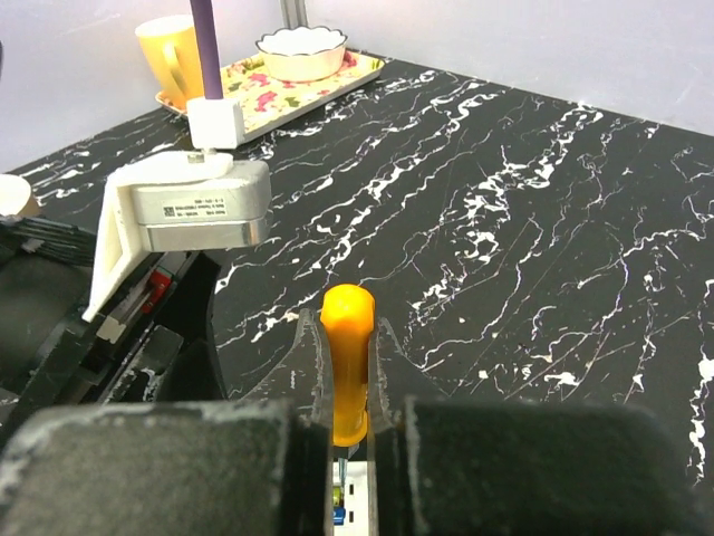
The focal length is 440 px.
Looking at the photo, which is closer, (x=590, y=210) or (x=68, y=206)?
(x=590, y=210)

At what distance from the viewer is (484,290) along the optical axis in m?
0.36

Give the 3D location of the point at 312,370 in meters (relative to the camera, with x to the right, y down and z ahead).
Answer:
(-0.011, 0.021, 0.096)

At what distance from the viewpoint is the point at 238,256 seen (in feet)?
1.32

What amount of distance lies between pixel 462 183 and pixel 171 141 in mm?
380

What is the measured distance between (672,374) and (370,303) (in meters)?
0.28

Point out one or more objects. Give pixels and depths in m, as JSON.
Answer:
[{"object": "screwdriver", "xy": [347, 336], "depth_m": 0.123}]

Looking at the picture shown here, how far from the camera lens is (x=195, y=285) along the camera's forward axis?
209 millimetres

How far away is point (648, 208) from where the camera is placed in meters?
0.42

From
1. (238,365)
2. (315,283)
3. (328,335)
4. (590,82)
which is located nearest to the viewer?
(328,335)

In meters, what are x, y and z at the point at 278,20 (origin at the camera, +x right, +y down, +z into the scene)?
(-0.150, -0.454, 0.781)

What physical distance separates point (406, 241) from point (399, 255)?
19mm

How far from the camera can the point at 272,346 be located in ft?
1.08

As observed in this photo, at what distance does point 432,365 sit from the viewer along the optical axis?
1.014 ft

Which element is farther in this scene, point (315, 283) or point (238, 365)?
point (315, 283)

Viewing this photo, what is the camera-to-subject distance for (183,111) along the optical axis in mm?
627

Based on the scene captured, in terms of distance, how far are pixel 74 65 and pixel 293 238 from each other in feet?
1.42

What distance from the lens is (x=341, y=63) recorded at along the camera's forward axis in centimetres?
70.5
